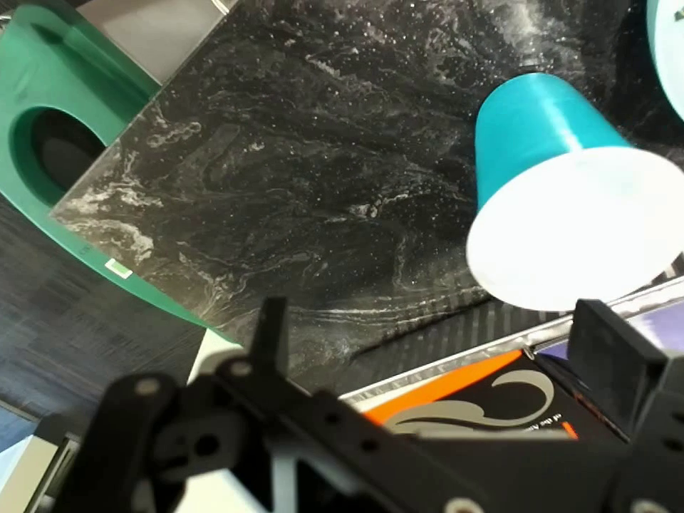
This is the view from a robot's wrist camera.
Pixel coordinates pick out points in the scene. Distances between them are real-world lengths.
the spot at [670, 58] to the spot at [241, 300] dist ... 36.0 centimetres
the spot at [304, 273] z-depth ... 44.6 centimetres
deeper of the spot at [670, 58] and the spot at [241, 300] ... the spot at [241, 300]
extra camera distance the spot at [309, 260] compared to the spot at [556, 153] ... 20.7 centimetres
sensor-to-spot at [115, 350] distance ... 192.4 centimetres
